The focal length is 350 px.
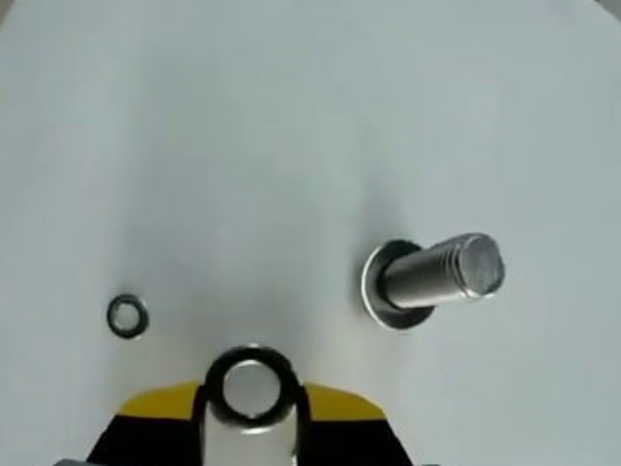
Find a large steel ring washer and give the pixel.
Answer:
(214, 389)

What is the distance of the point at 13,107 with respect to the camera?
133mm

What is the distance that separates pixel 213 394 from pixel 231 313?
34 millimetres

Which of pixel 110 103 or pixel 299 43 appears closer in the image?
pixel 110 103

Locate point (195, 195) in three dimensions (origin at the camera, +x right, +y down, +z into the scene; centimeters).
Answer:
(-4.8, -1.6, 14.1)

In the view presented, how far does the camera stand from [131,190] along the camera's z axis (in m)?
0.136

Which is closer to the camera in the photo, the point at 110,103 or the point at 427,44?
the point at 110,103

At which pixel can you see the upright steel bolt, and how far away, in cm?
[432, 275], 9.6 cm

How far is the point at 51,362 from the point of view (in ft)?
0.369

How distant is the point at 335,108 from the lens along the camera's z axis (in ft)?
0.532

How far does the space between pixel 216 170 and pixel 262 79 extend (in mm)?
54

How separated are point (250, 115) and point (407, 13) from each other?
13.6 centimetres

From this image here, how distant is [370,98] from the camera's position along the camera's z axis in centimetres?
16.7

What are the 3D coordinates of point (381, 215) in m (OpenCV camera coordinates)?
(0.032, -0.008, 0.154)

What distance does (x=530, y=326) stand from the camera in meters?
0.157

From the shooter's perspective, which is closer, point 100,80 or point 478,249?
point 478,249

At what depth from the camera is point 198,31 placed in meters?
0.161

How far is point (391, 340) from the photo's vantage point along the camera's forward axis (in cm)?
14.2

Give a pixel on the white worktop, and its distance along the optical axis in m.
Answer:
[242, 82], 0.157 m
